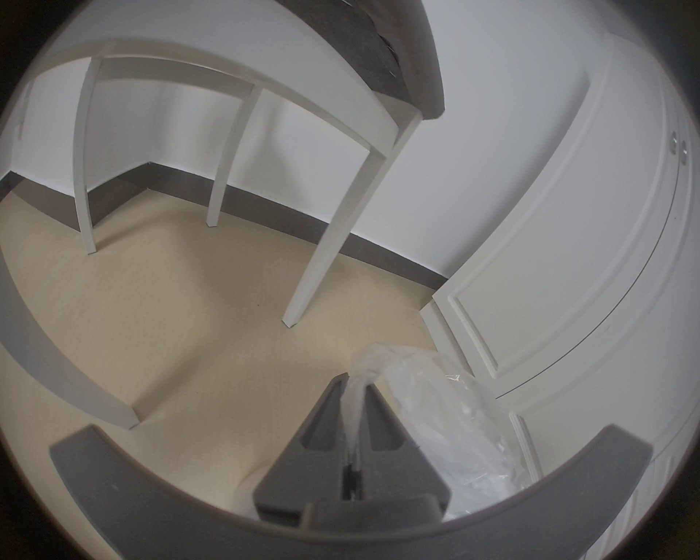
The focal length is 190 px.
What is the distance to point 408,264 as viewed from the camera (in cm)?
82.6

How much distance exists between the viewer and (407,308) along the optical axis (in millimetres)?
690

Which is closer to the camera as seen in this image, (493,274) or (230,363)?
(230,363)

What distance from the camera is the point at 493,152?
19.94 inches

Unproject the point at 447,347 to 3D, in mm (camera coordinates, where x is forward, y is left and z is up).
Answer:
(561, -322, -223)

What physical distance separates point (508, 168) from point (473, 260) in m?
0.44

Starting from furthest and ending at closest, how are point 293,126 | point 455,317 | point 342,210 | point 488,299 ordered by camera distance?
point 455,317 → point 488,299 → point 293,126 → point 342,210

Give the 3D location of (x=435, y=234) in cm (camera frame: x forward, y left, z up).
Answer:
(73.6, -35.7, 19.0)

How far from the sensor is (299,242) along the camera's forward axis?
2.051 ft

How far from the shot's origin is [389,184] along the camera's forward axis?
571 millimetres

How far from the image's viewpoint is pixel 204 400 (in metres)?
0.20

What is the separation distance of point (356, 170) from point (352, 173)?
0.049ft

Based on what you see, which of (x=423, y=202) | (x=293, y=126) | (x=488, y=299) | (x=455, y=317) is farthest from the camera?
(x=423, y=202)

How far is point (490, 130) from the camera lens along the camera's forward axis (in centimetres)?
45.2

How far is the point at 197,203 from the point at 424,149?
2.429 ft

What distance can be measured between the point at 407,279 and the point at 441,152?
1.837 ft

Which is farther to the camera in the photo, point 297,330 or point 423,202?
point 423,202

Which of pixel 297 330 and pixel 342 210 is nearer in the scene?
pixel 342 210

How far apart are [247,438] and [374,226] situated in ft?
2.21

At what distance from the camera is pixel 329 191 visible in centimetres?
56.1

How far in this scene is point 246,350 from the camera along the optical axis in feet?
0.97

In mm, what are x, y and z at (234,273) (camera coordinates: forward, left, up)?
(397, 267, 16)

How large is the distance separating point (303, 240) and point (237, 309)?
1.225ft
